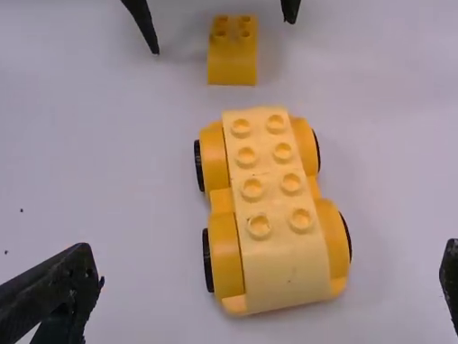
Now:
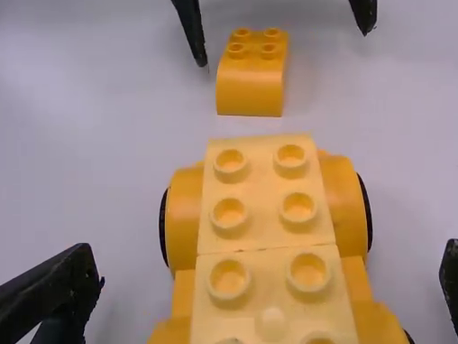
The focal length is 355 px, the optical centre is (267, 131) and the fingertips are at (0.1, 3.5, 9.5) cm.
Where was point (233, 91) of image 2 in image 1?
[220, 67]
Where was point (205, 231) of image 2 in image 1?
[232, 165]
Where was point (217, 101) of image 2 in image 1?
[208, 75]
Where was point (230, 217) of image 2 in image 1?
[246, 157]
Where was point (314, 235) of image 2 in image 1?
[292, 164]
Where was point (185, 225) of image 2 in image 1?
[215, 163]
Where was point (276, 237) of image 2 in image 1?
[273, 166]
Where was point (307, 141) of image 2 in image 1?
[284, 111]
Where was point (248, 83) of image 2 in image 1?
[231, 61]
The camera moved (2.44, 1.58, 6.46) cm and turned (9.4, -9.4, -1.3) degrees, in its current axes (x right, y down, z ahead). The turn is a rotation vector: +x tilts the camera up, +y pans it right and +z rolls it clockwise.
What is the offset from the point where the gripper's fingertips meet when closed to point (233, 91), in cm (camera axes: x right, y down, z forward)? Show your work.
Same point in image 1: (220, 67)
Lens distortion: small
With the camera's turn undone = (220, 67) rotated by (-9.4, 9.4, 1.3) degrees = (280, 126)
Parallax in x = 280 - 233 = 47 px
Pixels from centre = 280 - 267 = 13 px
Depth = (focal length * move right - pixels from centre * move ahead) / parallax = (355 * 2.44 - 13 * 6.46) / 47 = (866.2 - 83.98) / 47 = 782.22 / 47 = 16.6 cm
Right of the camera = (x - centre x) * depth / focal length = (233 - 267) * 16.6 / 355 = -1.6 cm
Down from the camera = (y - centre y) * depth / focal length = (91 - 131) * 16.6 / 355 = -1.9 cm
Offset = (right, down, depth) - fingertips = (-1.6, -1.9, 16.6) - (0.1, 3.5, 9.5) = (-1.7, -5.4, 7.1) cm
Between the fingers? no
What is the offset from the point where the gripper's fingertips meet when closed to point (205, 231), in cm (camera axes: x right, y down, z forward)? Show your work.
Same point in image 1: (232, 165)
Lens distortion: small
With the camera's turn undone = (232, 165) rotated by (-9.4, 9.4, 1.3) degrees = (289, 225)
Parallax in x = 289 - 205 = 84 px
Pixels from centre = 289 - 267 = 22 px
Depth = (focal length * move right - pixels from centre * move ahead) / parallax = (355 * 2.44 - 22 * 6.46) / 84 = (866.2 - 142.12) / 84 = 724.08 / 84 = 8.6 cm
Right of the camera = (x - centre x) * depth / focal length = (205 - 267) * 8.6 / 355 = -1.5 cm
Down from the camera = (y - centre y) * depth / focal length = (231 - 131) * 8.6 / 355 = 2.4 cm
Offset = (right, down, depth) - fingertips = (-1.5, 2.4, 8.6) - (0.1, 3.5, 9.5) = (-1.6, -1.1, -0.9) cm
Between the fingers? maybe
